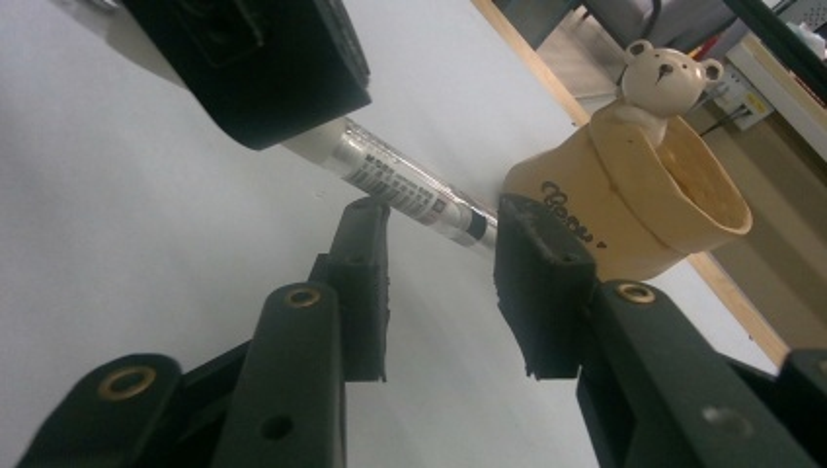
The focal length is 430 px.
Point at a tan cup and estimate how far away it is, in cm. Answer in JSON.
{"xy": [650, 203], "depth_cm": 16.3}
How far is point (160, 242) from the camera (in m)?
0.126
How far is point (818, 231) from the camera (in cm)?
113.8
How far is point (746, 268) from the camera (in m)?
1.288
